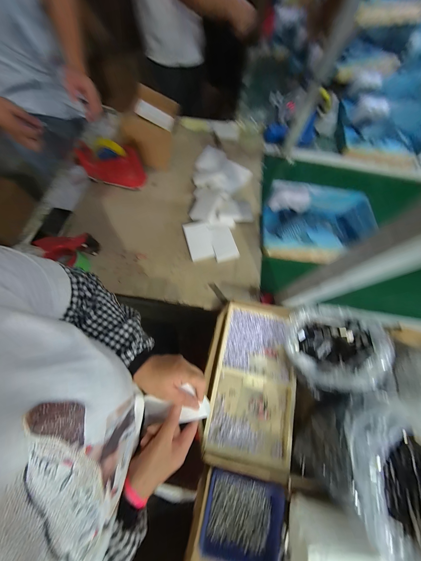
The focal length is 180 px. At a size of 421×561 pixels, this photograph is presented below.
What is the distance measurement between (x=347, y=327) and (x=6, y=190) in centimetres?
227.9

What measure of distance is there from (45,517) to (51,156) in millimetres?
924

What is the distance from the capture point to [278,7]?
0.96 metres

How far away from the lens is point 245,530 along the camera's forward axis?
0.34 m

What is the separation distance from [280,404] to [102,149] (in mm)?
883

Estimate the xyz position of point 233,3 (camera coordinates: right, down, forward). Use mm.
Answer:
(88, -1081, 702)

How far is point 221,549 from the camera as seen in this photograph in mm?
329

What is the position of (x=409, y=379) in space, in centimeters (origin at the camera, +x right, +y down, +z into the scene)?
(43.9, 21.9, 39.7)

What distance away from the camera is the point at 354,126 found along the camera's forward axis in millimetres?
724

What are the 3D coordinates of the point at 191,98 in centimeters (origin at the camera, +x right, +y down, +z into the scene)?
(-11.5, -110.6, 109.6)

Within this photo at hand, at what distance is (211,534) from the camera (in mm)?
338

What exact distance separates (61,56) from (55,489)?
1030 millimetres

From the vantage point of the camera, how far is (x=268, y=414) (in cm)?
42.3

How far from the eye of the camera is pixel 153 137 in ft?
2.21

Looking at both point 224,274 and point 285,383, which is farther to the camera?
point 224,274

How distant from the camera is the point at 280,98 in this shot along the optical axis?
888 millimetres

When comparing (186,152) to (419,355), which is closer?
(419,355)

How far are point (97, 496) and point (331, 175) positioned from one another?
106.7cm

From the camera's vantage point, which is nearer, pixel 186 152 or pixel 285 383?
pixel 285 383

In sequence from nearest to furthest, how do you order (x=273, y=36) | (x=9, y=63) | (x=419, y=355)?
(x=419, y=355) → (x=9, y=63) → (x=273, y=36)

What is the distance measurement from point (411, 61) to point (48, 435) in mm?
1727

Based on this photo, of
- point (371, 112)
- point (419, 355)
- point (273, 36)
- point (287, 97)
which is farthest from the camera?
point (273, 36)

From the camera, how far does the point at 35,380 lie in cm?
15.7
